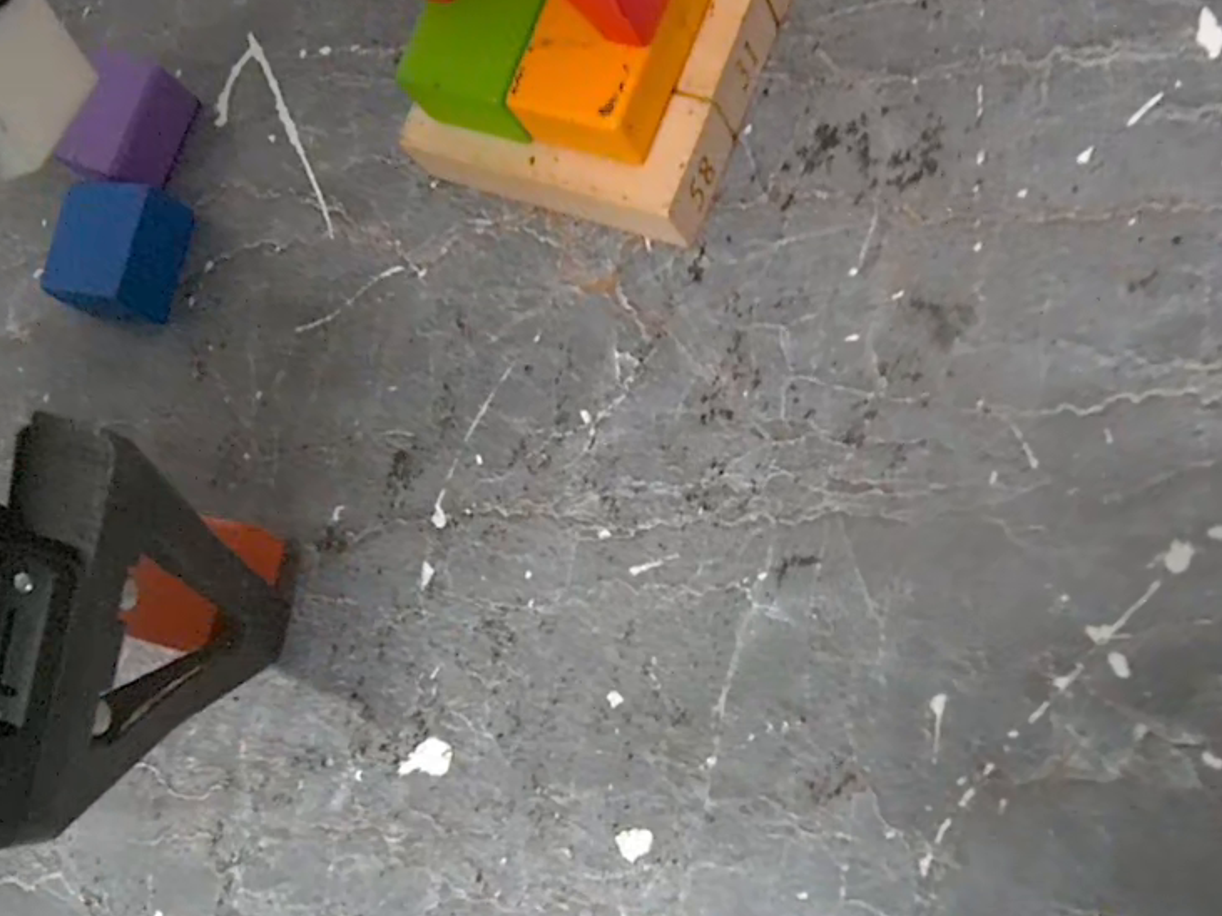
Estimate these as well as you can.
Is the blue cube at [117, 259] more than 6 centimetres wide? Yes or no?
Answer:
No.
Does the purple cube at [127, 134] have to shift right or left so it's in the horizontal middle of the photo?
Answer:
right
